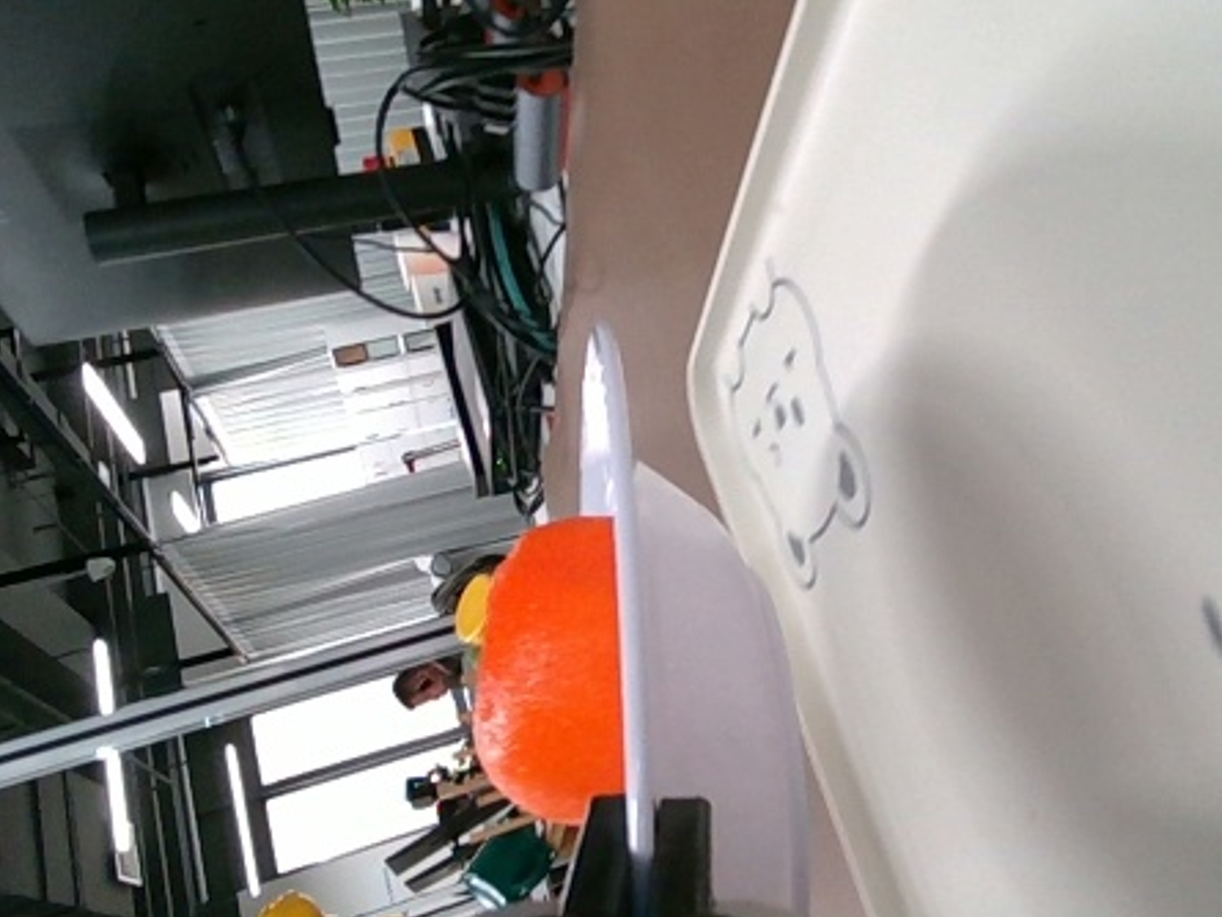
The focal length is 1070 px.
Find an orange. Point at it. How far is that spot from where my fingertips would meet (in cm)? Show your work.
Where the fingertips would meet: pixel (653, 852), depth ≈ 16.4 cm
Orange: pixel (547, 720), depth ≈ 20.6 cm
Ahead = object depth − fingertip depth = 20.6 − 16.4 = 4.2 cm
Right of the fingertips ≈ -2.3 cm
Down from the fingertips ≈ -1.0 cm
Straight-line distance = √(ahead² + right² + down²) = √(4.2² + (-2.3)² + (-1.0)²) = 4.9 cm
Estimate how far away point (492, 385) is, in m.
1.08
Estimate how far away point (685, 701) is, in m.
0.17
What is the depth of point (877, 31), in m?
0.27
